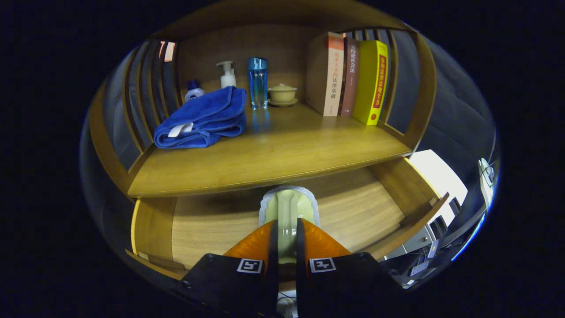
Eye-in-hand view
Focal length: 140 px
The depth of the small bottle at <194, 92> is 0.300 m.
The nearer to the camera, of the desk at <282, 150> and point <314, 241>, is point <314, 241>.
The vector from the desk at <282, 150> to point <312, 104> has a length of 0.261 m.
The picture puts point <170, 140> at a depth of 0.204 m.
